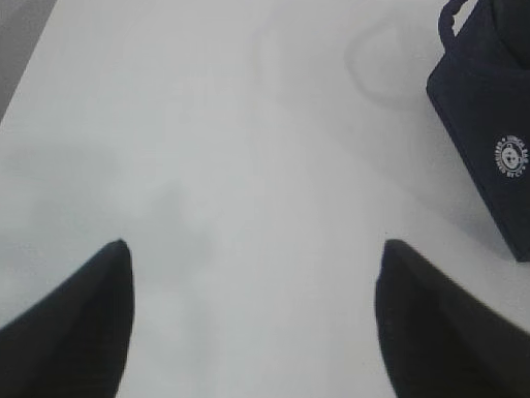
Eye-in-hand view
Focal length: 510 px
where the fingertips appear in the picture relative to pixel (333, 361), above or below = above
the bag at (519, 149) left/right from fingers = right by 18 cm
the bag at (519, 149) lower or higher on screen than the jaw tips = higher
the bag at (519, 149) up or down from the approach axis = down
